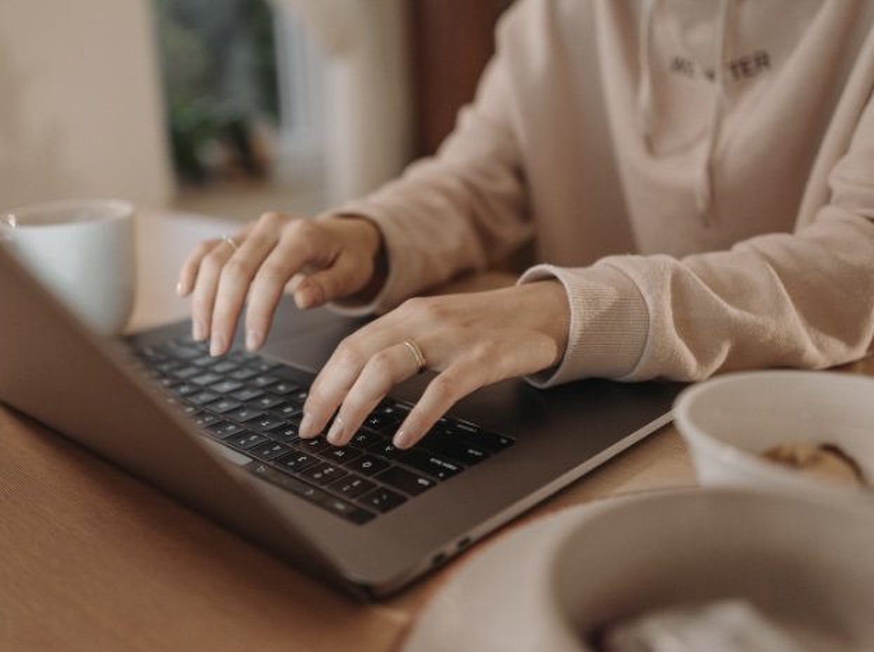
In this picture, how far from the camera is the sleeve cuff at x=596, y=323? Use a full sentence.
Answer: The estimated depth of the sleeve cuff at x=596, y=323 from the camera is 91.0 centimeters.
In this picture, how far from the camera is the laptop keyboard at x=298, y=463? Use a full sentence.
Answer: The estimated depth of the laptop keyboard at x=298, y=463 from the camera is 82.4 centimeters.
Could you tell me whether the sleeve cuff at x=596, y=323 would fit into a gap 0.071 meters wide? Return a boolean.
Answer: false
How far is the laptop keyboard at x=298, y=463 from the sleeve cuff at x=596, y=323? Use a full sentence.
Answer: The actual distance between the laptop keyboard at x=298, y=463 and the sleeve cuff at x=596, y=323 is close to 22.7 centimeters.
